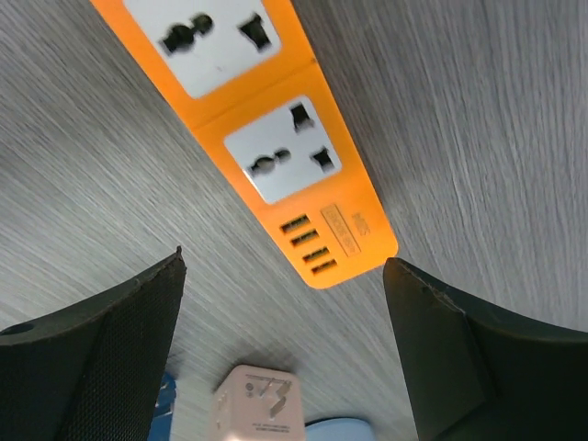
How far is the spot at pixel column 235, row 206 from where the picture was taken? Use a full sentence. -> Relative to the camera, the spot at pixel column 235, row 206 sits at a depth of 18.2 cm.
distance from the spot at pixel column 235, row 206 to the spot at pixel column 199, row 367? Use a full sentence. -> In the real scene, the spot at pixel column 235, row 206 and the spot at pixel column 199, row 367 are separated by 15.3 cm, point to point.
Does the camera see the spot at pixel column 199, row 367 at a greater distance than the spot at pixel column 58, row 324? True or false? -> true
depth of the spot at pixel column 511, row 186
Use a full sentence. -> Looking through the camera, the spot at pixel column 511, row 186 is about 19.4 cm away.
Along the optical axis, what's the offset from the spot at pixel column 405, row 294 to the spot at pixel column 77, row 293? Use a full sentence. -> The spot at pixel column 77, row 293 sits deeper in the scene than the spot at pixel column 405, row 294, by 8.5 cm.
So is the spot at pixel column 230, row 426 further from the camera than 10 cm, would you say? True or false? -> true
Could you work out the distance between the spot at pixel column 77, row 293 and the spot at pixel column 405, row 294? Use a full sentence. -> The actual distance between the spot at pixel column 77, row 293 and the spot at pixel column 405, row 294 is close to 18.6 cm.
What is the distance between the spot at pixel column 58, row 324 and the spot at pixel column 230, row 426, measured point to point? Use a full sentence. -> Measured point to point, the spot at pixel column 58, row 324 and the spot at pixel column 230, row 426 are 19.2 cm apart.
